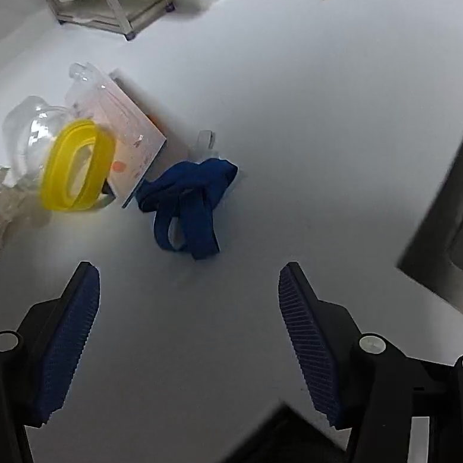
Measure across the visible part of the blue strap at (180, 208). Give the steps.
Real span ≈ 5.6 cm
Edges: (170, 251), (191, 161)
Span in pixels = √((191 − 170)² + (251 − 161)²) = 92 px
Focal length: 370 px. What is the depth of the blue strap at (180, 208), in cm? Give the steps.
Depth = focal length × real span / span in pixels = 370 × 5.6 / 92 = 22.5 cm
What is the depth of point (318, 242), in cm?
20.0
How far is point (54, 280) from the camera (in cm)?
24.0
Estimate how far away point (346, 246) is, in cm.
19.3
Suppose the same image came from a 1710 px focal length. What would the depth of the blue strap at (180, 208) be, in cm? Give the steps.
Depth = focal length × real span / span in pixels = 1710 × 5.6 / 92 = 104.1 cm
